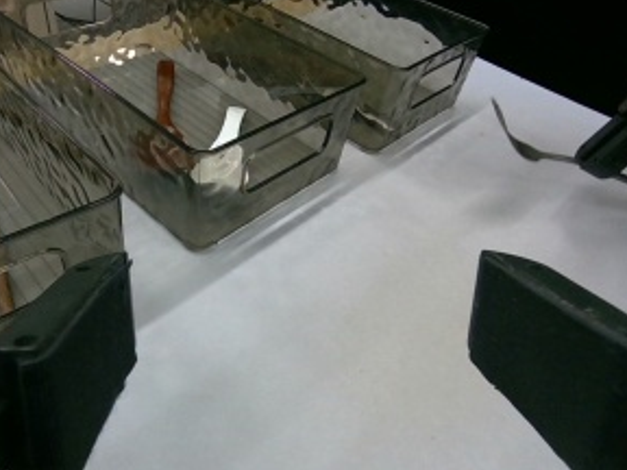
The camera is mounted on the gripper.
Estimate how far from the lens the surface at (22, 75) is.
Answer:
13.3 inches
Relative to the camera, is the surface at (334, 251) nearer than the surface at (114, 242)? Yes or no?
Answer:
No
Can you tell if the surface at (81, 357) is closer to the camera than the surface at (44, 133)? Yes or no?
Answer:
Yes
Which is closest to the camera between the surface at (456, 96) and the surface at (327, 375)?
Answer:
The surface at (327, 375)
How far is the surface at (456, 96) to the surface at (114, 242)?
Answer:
14.7 inches
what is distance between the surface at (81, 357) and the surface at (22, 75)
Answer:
13.9 inches
